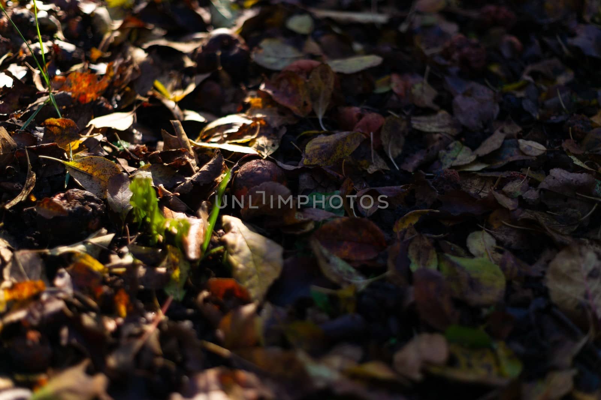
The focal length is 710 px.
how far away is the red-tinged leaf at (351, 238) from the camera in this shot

21.0 in

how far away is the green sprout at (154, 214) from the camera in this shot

20.3 in

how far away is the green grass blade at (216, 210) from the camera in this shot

20.2 in

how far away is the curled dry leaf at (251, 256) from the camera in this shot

20.1 in

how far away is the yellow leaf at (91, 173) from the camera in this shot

22.2 in

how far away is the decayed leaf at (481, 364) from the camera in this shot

18.1 in

